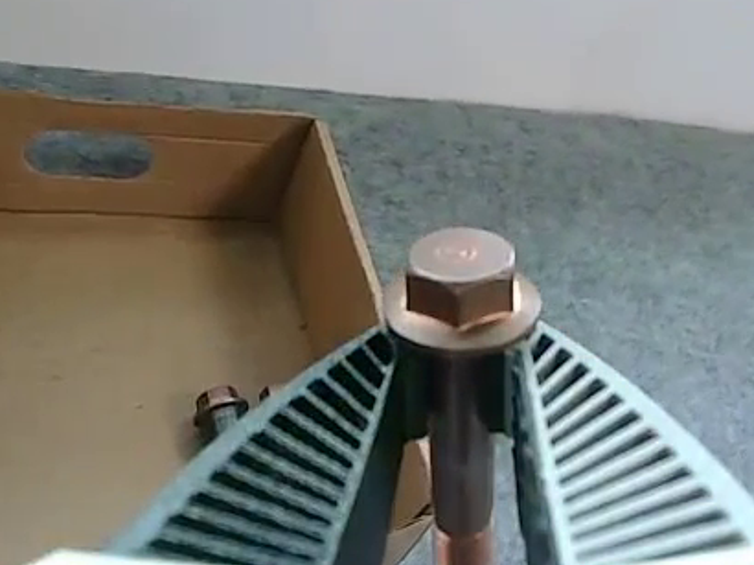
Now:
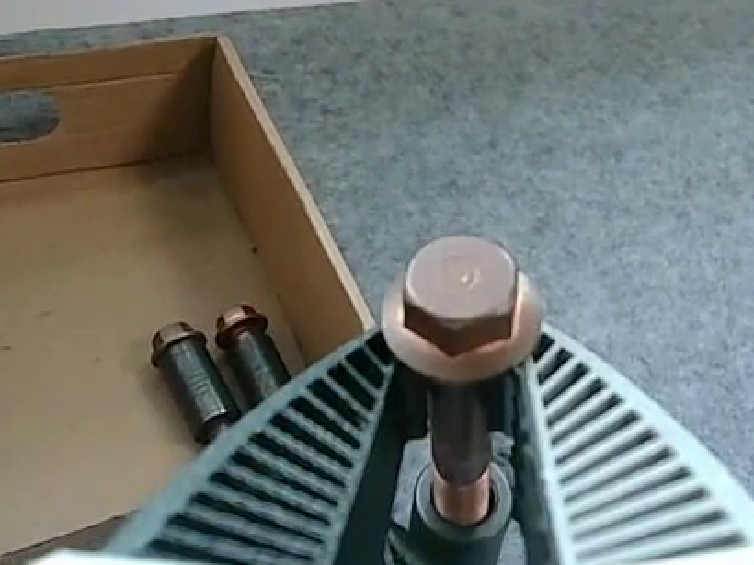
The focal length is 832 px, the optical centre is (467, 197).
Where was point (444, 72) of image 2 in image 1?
[503, 185]
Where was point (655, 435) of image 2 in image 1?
on the gripper
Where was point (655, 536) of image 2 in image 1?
on the gripper
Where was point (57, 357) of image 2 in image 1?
[103, 397]
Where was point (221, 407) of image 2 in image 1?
hidden
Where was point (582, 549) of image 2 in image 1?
on the gripper
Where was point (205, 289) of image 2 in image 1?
[252, 357]
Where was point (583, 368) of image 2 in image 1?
on the gripper
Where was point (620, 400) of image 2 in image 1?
on the gripper
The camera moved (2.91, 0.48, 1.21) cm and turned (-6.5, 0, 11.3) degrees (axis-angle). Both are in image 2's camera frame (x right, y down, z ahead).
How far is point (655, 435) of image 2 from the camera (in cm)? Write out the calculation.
In image 1: it moves with the camera, so can't triangulate
Depth by eye ≈ 9.5 cm
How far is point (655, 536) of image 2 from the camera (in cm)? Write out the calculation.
In image 1: it moves with the camera, so can't triangulate
Depth by eye ≈ 8.2 cm
